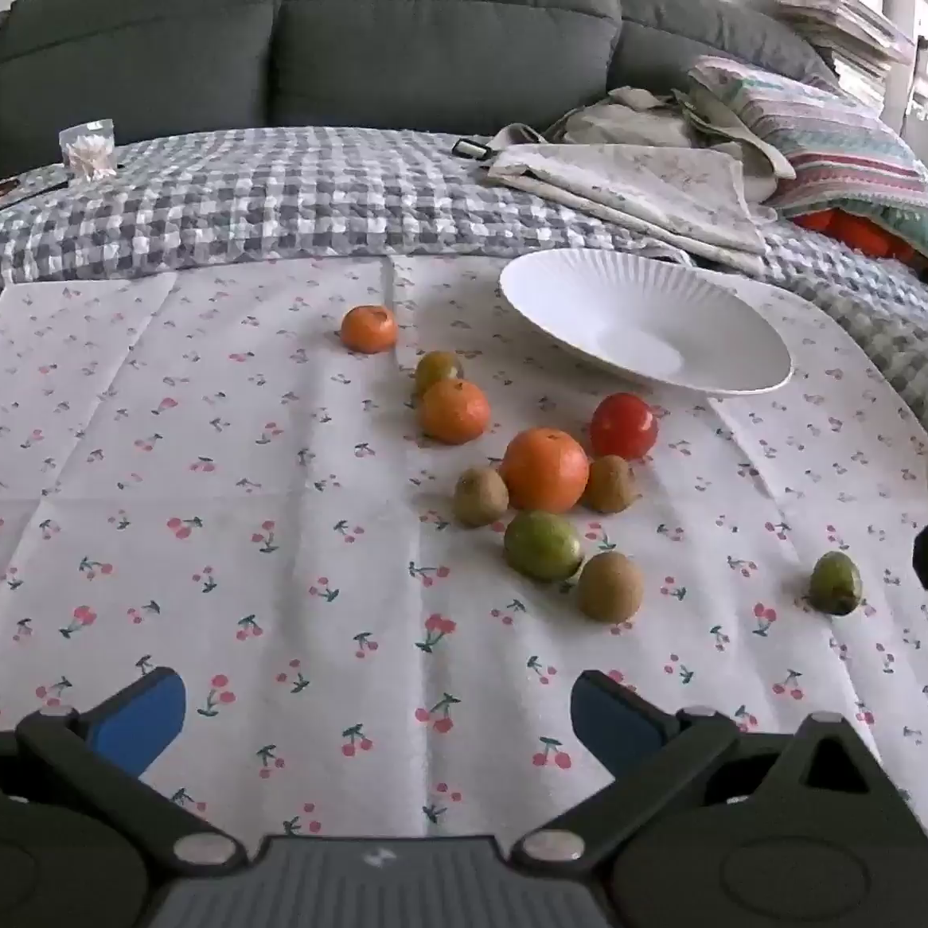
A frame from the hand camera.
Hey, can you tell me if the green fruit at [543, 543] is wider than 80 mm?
No.
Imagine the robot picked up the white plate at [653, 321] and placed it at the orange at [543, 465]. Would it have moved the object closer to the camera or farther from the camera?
closer
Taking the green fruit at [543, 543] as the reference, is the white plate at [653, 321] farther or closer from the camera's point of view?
farther
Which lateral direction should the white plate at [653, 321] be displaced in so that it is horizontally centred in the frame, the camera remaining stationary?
left
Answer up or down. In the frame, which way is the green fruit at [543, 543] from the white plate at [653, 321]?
down
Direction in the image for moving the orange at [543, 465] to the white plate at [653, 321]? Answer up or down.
up
